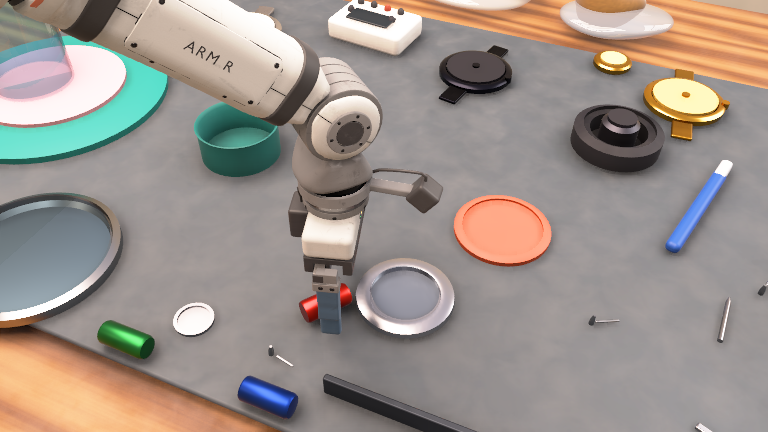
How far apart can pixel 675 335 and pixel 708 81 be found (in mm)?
546

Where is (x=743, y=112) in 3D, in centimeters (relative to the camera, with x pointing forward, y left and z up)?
(102.8, -55.0, 15.8)

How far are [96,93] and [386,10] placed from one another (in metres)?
0.496

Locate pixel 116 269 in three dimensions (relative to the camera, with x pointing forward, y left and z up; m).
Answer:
(0.787, 0.314, -0.063)

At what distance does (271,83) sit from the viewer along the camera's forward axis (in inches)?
19.57

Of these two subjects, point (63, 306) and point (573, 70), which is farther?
point (573, 70)

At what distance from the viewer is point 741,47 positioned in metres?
1.201

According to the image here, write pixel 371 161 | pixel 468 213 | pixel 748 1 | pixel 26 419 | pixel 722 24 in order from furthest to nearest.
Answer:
pixel 748 1, pixel 722 24, pixel 371 161, pixel 468 213, pixel 26 419

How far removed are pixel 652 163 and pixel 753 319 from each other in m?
0.264

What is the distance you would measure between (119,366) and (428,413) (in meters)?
0.333

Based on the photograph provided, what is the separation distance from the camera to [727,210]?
86.9cm

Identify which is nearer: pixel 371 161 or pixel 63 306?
pixel 63 306

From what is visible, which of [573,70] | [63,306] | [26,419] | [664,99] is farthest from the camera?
[573,70]

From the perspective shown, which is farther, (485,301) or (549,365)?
(485,301)

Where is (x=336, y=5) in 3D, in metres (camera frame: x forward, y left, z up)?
(1.269, 0.090, 0.398)

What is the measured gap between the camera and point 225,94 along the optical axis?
489 millimetres

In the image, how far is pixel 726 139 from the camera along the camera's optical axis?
97.8 cm

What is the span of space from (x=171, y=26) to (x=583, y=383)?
51.2 centimetres

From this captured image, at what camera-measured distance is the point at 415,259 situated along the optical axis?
0.790m

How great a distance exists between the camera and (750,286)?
0.777m

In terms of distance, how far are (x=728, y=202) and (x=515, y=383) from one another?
1.376 ft

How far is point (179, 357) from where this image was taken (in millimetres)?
700

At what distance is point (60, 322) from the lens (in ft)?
2.400
